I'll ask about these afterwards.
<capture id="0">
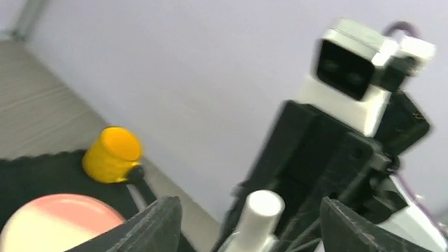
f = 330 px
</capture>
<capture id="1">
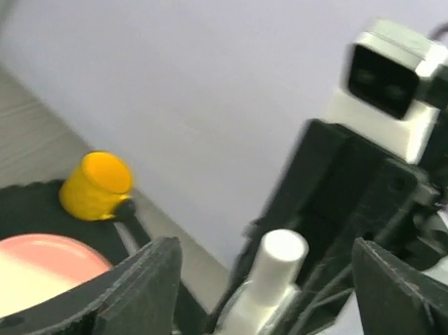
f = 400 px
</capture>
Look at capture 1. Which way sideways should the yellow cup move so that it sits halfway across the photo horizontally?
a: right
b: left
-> a
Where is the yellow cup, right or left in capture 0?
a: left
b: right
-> a
